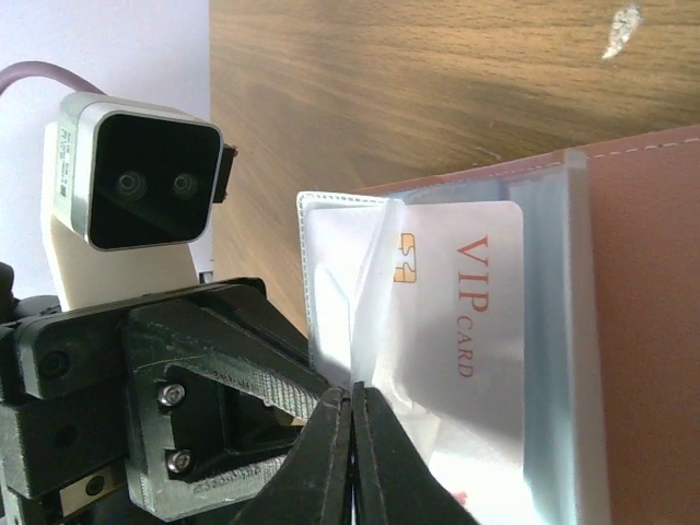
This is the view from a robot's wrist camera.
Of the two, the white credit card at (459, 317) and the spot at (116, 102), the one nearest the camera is the white credit card at (459, 317).
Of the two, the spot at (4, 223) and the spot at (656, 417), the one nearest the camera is the spot at (656, 417).
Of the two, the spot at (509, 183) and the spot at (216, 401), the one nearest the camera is the spot at (509, 183).
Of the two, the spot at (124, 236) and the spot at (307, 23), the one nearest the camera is the spot at (124, 236).
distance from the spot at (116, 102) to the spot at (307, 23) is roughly 12.5 centimetres
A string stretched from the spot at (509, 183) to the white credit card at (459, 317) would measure 3.3 centimetres.
